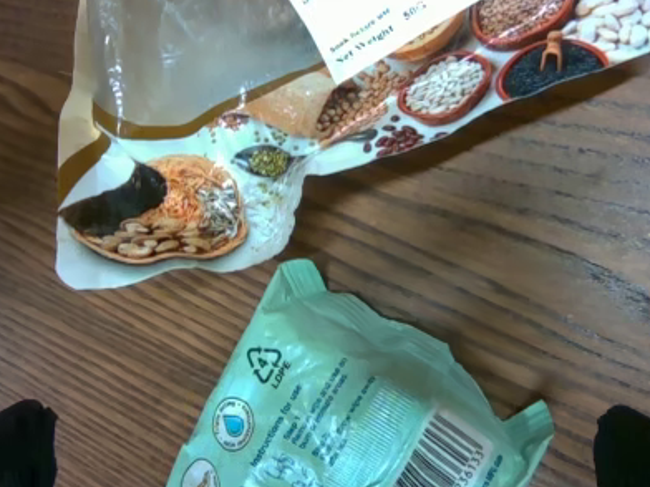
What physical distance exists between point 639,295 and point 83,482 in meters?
0.175

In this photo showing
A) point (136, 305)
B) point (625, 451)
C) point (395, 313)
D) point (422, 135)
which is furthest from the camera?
point (136, 305)

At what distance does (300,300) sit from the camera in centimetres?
14.2

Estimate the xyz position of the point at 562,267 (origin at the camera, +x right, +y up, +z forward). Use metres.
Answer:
(0.060, -0.006, 0.134)

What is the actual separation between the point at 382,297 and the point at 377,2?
7.5cm

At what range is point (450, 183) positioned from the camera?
0.145m

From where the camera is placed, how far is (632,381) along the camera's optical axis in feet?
0.420

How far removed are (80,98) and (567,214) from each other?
0.129m

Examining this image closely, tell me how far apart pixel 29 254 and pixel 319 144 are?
0.409 ft

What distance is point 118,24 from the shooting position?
5.35 inches

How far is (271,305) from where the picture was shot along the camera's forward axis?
13.8 cm

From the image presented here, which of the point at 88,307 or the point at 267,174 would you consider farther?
the point at 88,307

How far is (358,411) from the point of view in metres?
0.126

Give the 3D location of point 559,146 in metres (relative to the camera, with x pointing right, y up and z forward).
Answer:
(0.061, 0.025, 0.136)

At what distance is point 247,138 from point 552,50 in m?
0.069

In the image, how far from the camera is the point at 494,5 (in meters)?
0.112

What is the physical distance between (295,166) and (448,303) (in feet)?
0.182

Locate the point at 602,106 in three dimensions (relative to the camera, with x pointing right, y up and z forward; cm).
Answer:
(7.1, 3.5, 13.4)

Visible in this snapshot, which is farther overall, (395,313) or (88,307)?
(88,307)

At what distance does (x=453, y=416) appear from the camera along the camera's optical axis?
0.123m

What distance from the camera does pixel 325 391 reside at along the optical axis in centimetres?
12.8

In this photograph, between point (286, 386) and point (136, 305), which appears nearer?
point (286, 386)

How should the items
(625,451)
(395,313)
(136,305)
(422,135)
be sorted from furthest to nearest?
1. (136,305)
2. (395,313)
3. (422,135)
4. (625,451)
